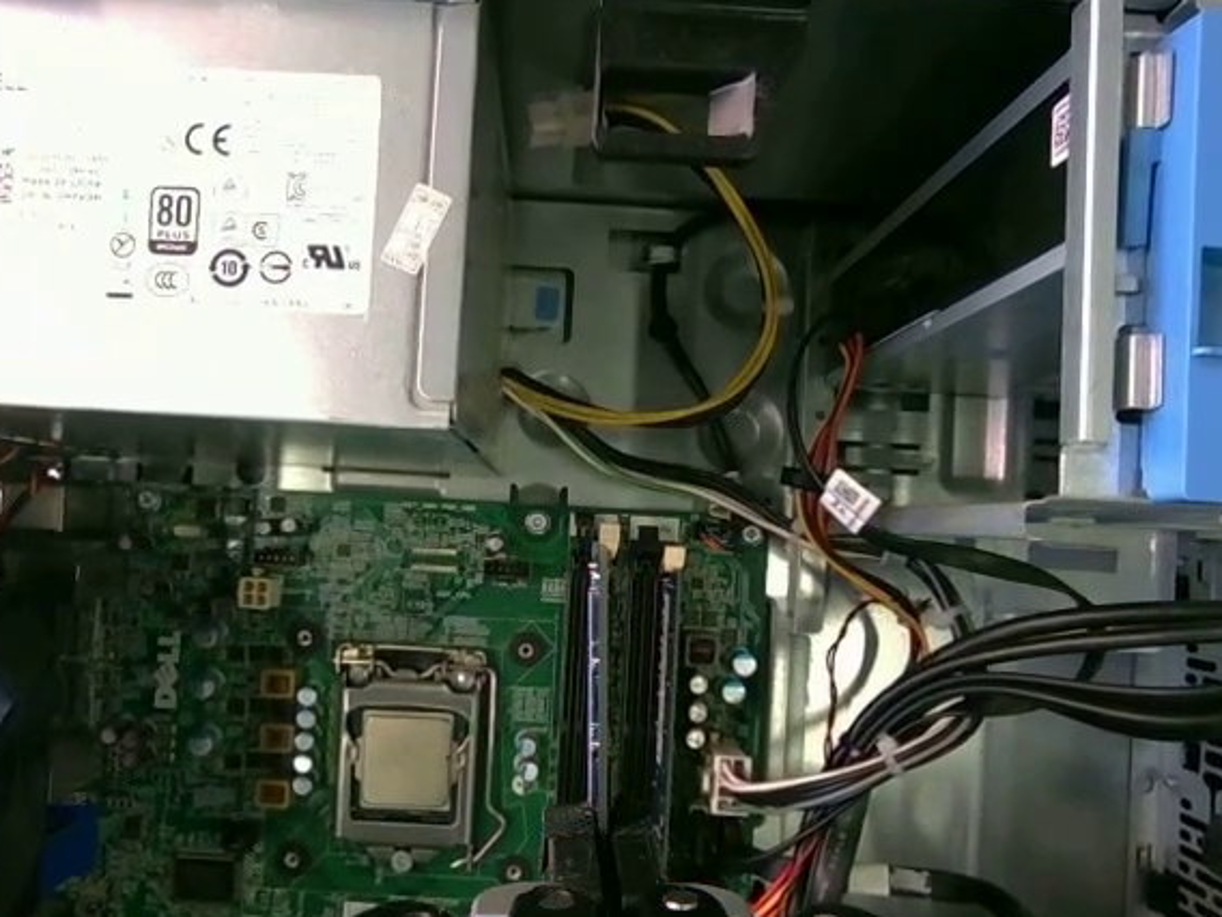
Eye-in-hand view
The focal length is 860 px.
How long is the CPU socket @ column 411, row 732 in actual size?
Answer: 66 millimeters
